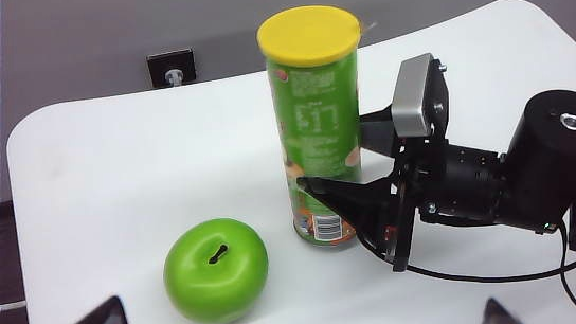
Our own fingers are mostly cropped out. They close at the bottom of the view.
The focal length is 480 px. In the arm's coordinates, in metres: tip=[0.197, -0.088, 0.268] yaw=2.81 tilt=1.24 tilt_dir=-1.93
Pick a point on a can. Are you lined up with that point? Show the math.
Can: at (309, 41)
Spot straight below the gripper: below the picture
Error right in the picture: about -0.010 m
Error up in the picture: about 0.204 m
Picture right, in the arm's axes = (cos(yaw), sin(yaw)) = (cos(2.81), sin(2.81)) = (-0.946, 0.326)
Picture up, in the arm's axes = (-sin(yaw), cos(yaw)) = (-0.326, -0.946)
Move = error right * picture right + error up * picture up = -0.010 * (-0.946, 0.326) + 0.204 * (-0.326, -0.946) = (-0.057, -0.196) m
New position = tip + move = (0.197, -0.088) + (-0.057, -0.196) = (0.140, -0.284) m
Length of the move = sqrt((-0.057)^2 + (-0.196)^2) = 0.204 m
Lined up (within 0.02 m)? 0.204 >= 0.02, so no
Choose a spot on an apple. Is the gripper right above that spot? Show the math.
Apple: at (217, 262)
Spot straight below the gripper: below the picture
Error right in the picture: about -0.070 m
Error up in the picture: about 0.132 m
Picture right, in the arm's axes = (cos(yaw), sin(yaw)) = (cos(2.81), sin(2.81)) = (-0.946, 0.326)
Picture up, in the arm's axes = (-sin(yaw), cos(yaw)) = (-0.326, -0.946)
Move = error right * picture right + error up * picture up = -0.070 * (-0.946, 0.326) + 0.132 * (-0.326, -0.946) = (0.023, -0.148) m
New position = tip + move = (0.197, -0.088) + (0.023, -0.148) = (0.220, -0.236) m
Length of the move = sqrt(0.023^2 + (-0.148)^2) = 0.150 m
Lined up (within 0.02 m)? 0.150 >= 0.02, so no
